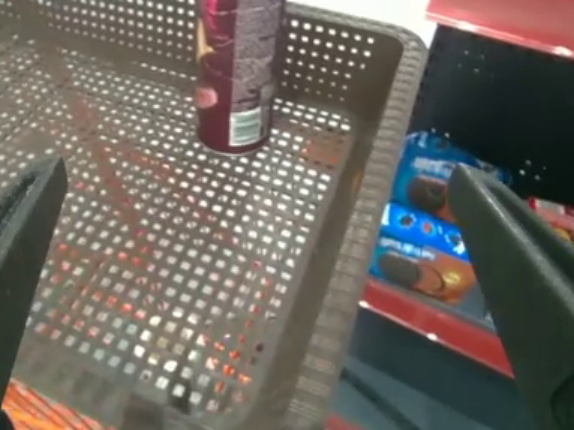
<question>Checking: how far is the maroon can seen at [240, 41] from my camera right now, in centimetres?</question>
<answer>about 31.7cm</answer>
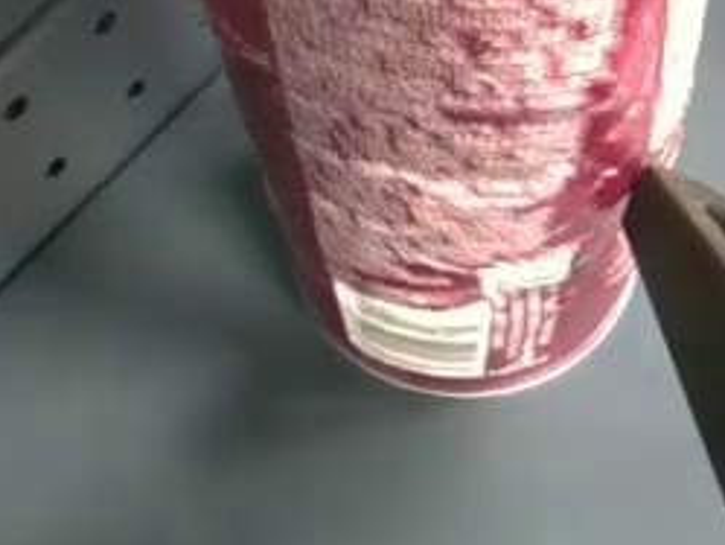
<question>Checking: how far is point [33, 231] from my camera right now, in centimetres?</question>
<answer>about 19.9cm</answer>
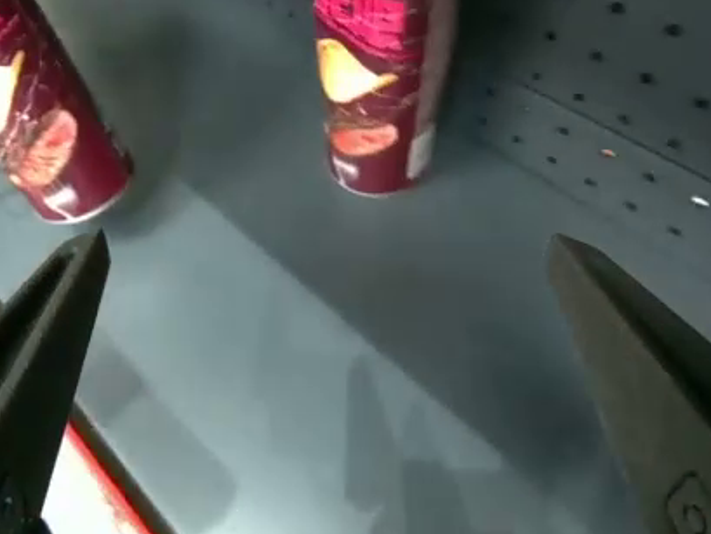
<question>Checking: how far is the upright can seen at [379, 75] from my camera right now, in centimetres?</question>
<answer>about 28.1cm</answer>
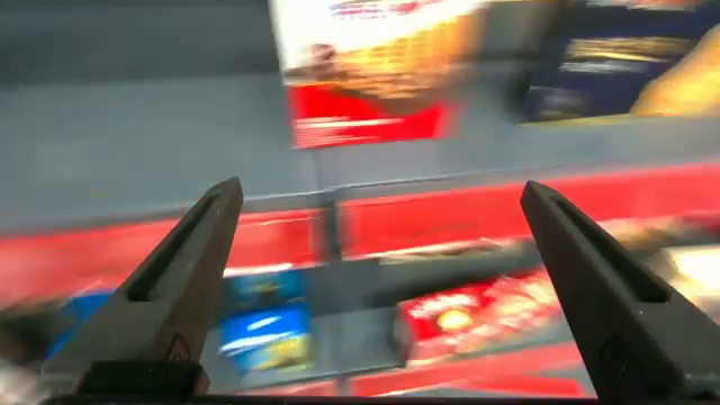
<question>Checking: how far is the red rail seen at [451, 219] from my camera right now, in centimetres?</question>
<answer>about 23.8cm</answer>
